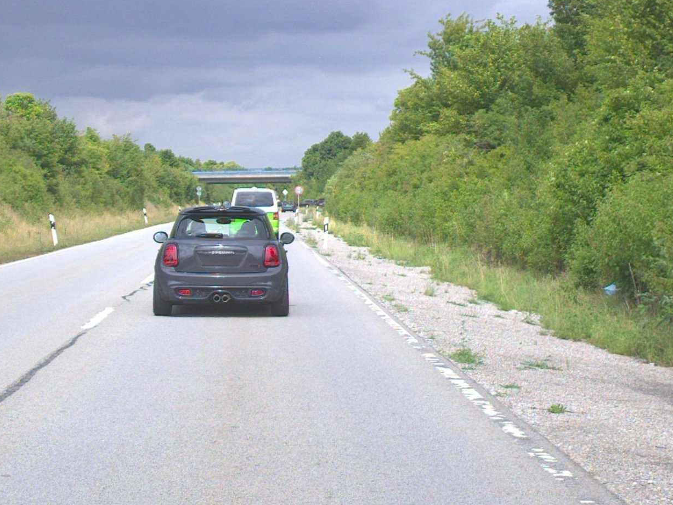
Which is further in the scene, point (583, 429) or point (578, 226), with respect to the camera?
point (578, 226)

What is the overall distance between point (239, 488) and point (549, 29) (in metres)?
43.7

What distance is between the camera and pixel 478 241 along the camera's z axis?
51013 millimetres

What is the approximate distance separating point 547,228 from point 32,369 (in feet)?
66.8

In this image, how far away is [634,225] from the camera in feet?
82.8

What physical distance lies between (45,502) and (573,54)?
43622mm

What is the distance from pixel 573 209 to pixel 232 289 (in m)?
12.1

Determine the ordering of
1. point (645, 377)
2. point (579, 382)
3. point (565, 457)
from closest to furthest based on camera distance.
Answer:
point (565, 457), point (579, 382), point (645, 377)

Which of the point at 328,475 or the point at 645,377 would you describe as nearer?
the point at 328,475

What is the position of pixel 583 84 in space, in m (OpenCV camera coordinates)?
(6.75, -4.56, 51.61)

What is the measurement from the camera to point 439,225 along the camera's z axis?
194ft

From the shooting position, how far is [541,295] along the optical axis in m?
32.0

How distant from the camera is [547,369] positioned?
17811mm

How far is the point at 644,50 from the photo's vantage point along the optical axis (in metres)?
39.1

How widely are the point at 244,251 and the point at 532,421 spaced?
1022 centimetres

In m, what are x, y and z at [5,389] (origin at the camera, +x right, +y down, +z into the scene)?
(-2.58, 1.06, 14.56)

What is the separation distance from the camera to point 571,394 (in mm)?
14901

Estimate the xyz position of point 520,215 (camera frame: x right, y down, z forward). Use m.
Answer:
(3.99, -0.79, 40.96)

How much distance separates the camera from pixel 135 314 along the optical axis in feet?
78.8

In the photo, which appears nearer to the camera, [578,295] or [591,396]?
[591,396]

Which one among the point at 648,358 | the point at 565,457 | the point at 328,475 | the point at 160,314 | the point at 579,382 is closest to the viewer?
the point at 328,475

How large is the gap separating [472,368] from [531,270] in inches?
789

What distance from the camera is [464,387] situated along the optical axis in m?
15.1
